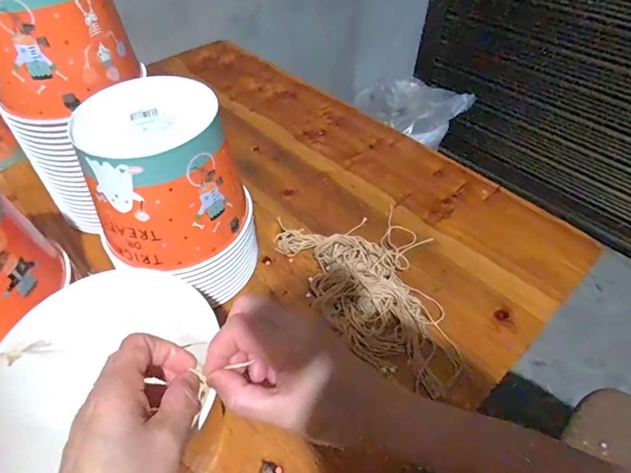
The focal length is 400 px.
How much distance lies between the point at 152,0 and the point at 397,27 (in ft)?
2.434

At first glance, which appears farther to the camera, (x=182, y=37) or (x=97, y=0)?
(x=182, y=37)

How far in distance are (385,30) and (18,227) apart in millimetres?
1120

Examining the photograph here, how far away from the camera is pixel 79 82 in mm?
379

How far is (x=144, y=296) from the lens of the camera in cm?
38.9

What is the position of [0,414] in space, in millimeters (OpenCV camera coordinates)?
(-215, 120, 270)

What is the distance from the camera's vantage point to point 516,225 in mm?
542

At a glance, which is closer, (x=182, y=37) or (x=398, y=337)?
(x=398, y=337)

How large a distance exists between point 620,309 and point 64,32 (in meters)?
1.473

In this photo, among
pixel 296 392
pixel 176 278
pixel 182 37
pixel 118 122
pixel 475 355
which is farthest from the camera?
pixel 182 37

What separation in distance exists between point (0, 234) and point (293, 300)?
0.295m

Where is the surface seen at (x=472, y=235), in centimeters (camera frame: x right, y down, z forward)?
(20.0, -0.3, 53.8)

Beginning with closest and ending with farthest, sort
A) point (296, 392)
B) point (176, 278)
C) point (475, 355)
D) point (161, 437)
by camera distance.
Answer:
point (161, 437) < point (296, 392) < point (176, 278) < point (475, 355)

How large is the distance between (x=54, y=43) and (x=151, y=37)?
57.2 cm

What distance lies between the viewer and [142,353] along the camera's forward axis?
0.242m

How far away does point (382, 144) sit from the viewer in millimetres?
648

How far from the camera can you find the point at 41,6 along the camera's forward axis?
330mm

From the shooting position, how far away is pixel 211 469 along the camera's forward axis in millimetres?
363

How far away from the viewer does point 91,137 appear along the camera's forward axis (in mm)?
336

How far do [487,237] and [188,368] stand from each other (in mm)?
410

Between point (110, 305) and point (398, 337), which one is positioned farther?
point (398, 337)

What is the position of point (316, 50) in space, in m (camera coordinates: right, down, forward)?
(0.001, -0.584, 1.226)

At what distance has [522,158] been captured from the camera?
60.9 centimetres
